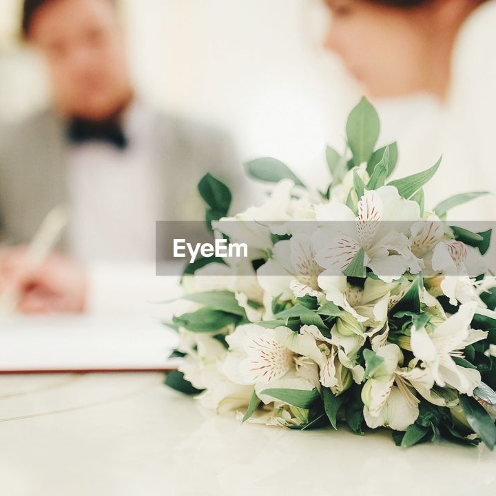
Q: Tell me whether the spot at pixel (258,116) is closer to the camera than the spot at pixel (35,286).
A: No.
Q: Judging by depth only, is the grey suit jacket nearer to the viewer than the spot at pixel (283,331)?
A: No.
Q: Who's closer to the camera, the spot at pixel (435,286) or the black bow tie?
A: The spot at pixel (435,286).
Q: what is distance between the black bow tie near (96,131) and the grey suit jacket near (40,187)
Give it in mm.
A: About 155 mm.
